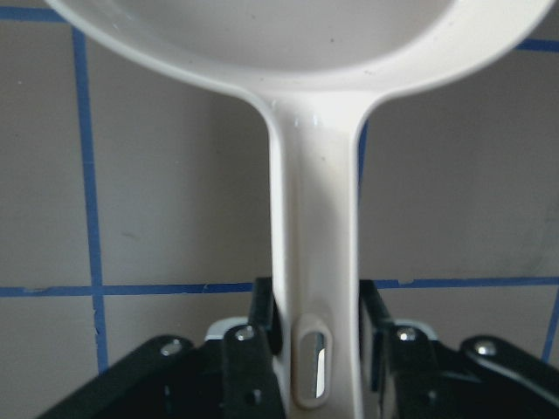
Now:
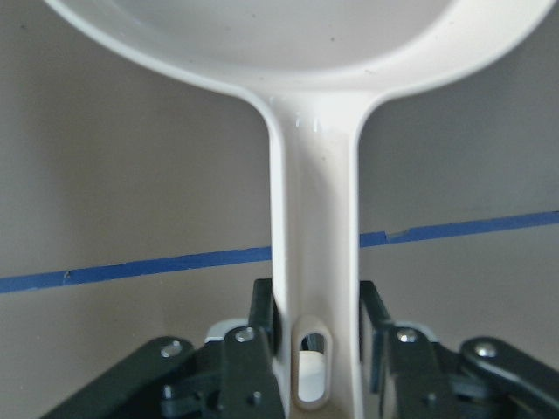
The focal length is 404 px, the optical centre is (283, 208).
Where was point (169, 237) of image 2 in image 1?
hidden
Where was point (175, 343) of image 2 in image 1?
on the gripper
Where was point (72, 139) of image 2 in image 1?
[235, 226]
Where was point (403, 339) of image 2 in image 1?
on the gripper
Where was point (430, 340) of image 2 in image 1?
on the gripper
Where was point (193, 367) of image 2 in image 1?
on the gripper
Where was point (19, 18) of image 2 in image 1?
[222, 165]
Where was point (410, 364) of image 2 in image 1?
on the gripper
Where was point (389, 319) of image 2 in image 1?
on the gripper
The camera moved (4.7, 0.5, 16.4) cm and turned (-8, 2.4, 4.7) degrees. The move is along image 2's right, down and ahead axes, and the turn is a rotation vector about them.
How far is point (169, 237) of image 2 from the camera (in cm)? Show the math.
In image 1: hidden, so can't triangulate
Depth ≈ 22.9 cm
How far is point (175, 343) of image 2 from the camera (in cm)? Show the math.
In image 1: it moves with the camera, so can't triangulate
Depth ≈ 10.3 cm
